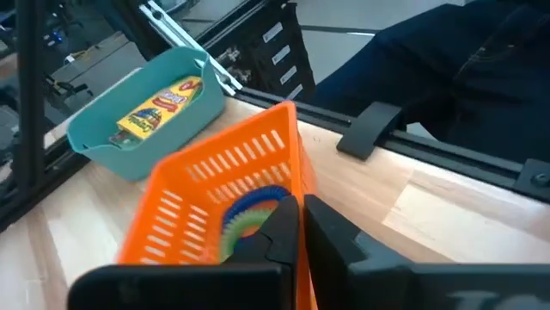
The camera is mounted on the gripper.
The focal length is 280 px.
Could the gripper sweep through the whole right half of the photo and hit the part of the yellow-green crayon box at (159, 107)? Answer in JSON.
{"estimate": "no"}

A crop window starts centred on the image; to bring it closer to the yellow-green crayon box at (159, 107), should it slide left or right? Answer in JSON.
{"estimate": "left"}

